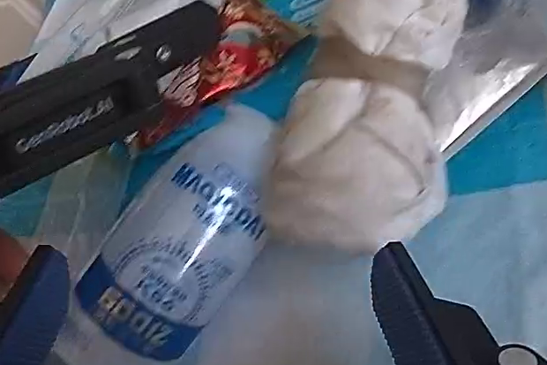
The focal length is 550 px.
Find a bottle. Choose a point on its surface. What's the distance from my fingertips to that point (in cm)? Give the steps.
Where the fingertips would meet: at (230, 266), depth ≈ 12.9 cm
Bottle: at (169, 254), depth ≈ 15.1 cm
Ahead = object depth − fingertip depth = 15.1 − 12.9 = 2.2 cm
Right of the fingertips ≈ -1.7 cm
Down from the fingertips ≈ 0.3 cm
Total distance = √(ahead² + right² + down²) = √(2.2² + (-1.7)² + 0.3²) = 2.8 cm
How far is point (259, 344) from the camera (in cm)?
15.6
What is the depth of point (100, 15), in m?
0.234
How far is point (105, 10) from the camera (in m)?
0.236
